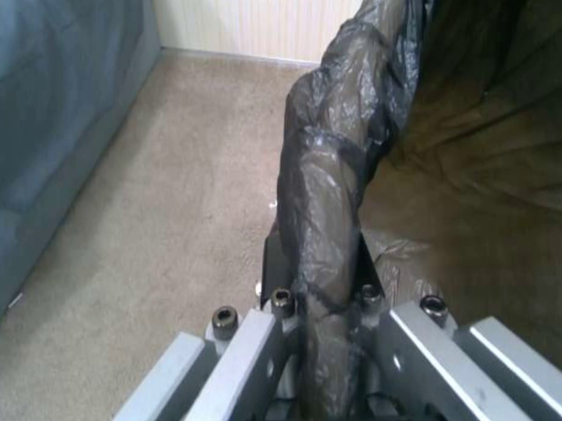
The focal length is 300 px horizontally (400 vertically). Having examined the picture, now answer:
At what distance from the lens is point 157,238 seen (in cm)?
57.7

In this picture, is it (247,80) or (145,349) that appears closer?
(145,349)

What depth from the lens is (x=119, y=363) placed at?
0.46 meters

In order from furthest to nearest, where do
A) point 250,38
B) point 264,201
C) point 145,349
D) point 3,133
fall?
point 250,38, point 264,201, point 145,349, point 3,133

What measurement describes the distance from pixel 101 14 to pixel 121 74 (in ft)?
0.32

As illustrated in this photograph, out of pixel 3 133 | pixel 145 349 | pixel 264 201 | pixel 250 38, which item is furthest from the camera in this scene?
pixel 250 38

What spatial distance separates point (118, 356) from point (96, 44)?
398mm

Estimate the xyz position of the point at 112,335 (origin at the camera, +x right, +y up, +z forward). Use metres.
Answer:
(-0.272, -0.152, 0.483)

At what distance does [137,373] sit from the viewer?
1.503 feet

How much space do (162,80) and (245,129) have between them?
27.0 cm

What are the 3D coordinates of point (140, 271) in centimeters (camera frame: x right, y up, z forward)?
(-25.4, -8.3, 54.1)

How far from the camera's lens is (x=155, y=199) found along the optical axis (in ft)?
2.03

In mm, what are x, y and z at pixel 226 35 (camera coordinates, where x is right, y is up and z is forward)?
(-151, 363, 833)

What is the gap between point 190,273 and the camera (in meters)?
0.55

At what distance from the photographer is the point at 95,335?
1.569ft

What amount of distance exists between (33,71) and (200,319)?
356mm

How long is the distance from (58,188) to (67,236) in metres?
0.07

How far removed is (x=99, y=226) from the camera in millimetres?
576

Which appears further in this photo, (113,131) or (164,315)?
(113,131)

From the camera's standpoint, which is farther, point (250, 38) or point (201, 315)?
point (250, 38)

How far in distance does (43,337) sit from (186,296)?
0.22m

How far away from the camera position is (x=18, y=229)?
15.90 inches

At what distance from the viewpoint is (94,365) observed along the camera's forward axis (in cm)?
45.8
